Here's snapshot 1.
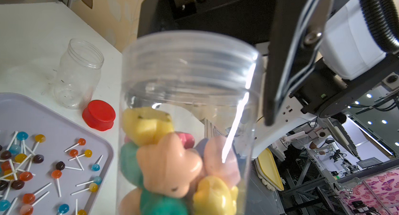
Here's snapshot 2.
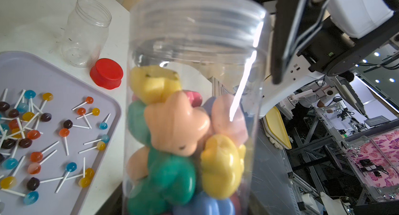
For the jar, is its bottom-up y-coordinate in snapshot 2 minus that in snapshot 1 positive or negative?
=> positive
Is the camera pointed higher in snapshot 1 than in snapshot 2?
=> yes
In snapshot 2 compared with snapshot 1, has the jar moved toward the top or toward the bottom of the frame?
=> toward the top
